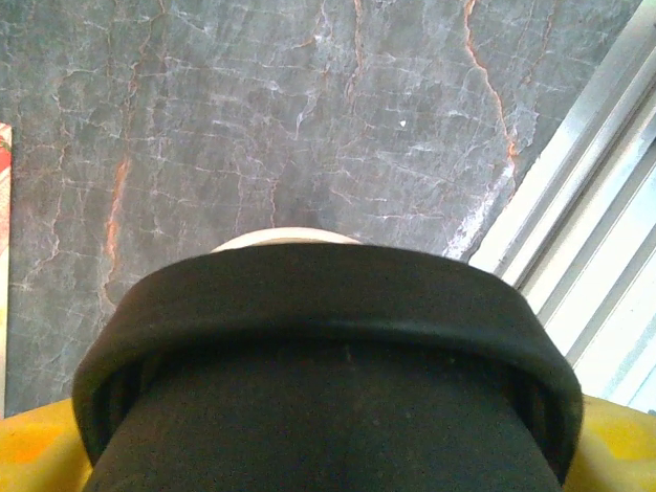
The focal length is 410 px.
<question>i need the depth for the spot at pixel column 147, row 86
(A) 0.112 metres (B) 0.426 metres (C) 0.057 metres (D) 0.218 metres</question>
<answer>(D) 0.218 metres</answer>
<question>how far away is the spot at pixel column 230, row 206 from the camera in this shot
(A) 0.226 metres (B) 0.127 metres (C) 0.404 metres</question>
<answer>(A) 0.226 metres</answer>
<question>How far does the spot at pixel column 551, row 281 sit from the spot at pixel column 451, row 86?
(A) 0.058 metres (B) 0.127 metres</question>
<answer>(B) 0.127 metres</answer>
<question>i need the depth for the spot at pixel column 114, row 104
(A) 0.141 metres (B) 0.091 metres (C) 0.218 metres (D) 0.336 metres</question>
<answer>(C) 0.218 metres</answer>
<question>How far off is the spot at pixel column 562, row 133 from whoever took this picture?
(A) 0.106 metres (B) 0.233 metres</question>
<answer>(B) 0.233 metres</answer>
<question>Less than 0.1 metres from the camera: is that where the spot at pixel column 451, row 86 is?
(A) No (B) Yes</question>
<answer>(A) No</answer>
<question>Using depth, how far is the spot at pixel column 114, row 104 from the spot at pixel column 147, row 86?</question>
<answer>0.020 metres</answer>
